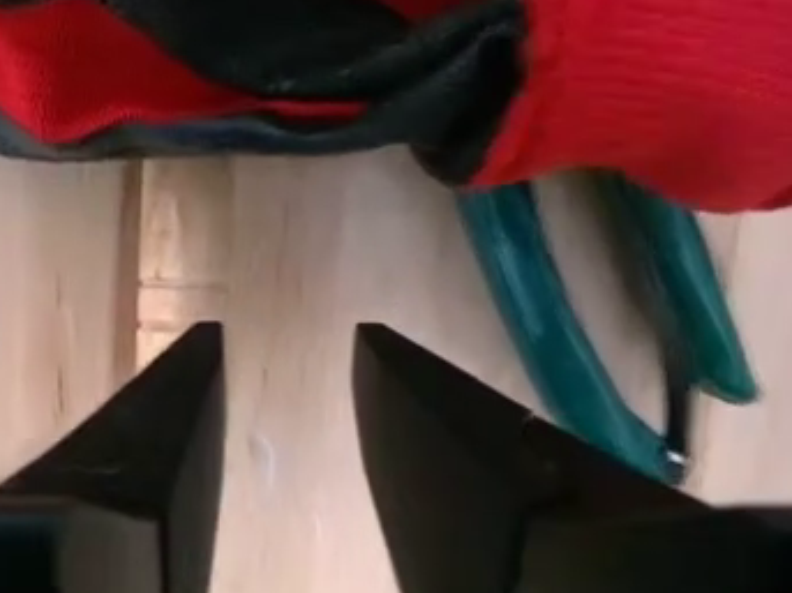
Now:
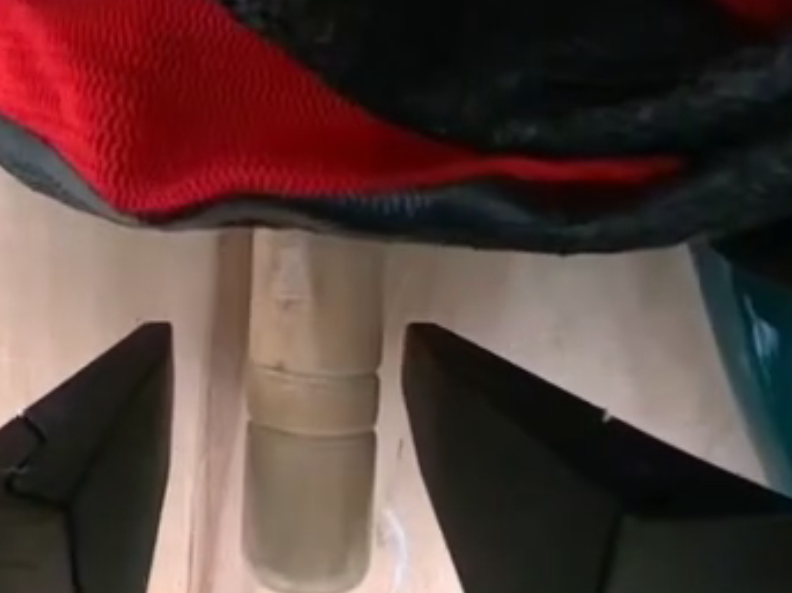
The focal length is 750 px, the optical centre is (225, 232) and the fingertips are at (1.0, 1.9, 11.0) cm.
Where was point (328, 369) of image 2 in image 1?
[190, 276]
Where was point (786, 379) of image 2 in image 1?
[530, 295]
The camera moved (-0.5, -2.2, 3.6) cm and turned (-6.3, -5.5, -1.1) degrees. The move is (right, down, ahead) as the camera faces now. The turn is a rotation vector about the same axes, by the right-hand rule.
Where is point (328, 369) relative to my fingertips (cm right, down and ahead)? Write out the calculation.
Same point in image 1: (190, 276)
Lens distortion: small
Without the rotation = (190, 276) rotated by (6.3, 5.5, 1.1) degrees = (262, 193)
Shift in y = 193 - 369 = -176 px
Pixels from centre = 193 - 232 = -39 px
Depth = (focal length × move down - pixels from centre × move ahead) / shift = (750 × (-2.2) - (-39) × 3.6) / (-176) = (-1650 - (-140.4)) / (-176) = -1509.6 / (-176) = 8.6 cm
Right of the camera = (x - centre x) × depth / focal length = (328 - 225) × 8.6 / 750 = 1.2 cm
Down from the camera = (y - centre y) × depth / focal length = (369 - 232) × 8.6 / 750 = 1.6 cm
Offset = (right, down, depth) - fingertips = (1.2, 1.6, 8.6) - (1.0, 1.9, 11.0) = (0.2, -0.3, -2.4) cm
Between the fingers? maybe
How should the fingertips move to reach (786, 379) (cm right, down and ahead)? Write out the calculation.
Same point in image 1: (530, 295)
Lens distortion: small
Without the rotation = (530, 295) rotated by (6.3, 5.5, 1.1) degrees = (616, 220)
Shift in x = 616 - 786 = -170 px
Pixels from centre = 616 - 225 = 391 px
Depth = (focal length × move right - pixels from centre × move ahead) / shift = (750 × (-0.5) - 391 × 3.6) / (-170) = (-375 - 1407.6) / (-170) = -1782.6 / (-170) = 10.5 cm
Right of the camera ≈ 8.0 cm
Down from the camera ≈ 2.1 cm
Offset = (right, down, depth) - fingertips = (8.0, 2.1, 10.5) - (1.0, 1.9, 11.0) = (7.0, 0.2, -0.5) cm
Between the fingers? no
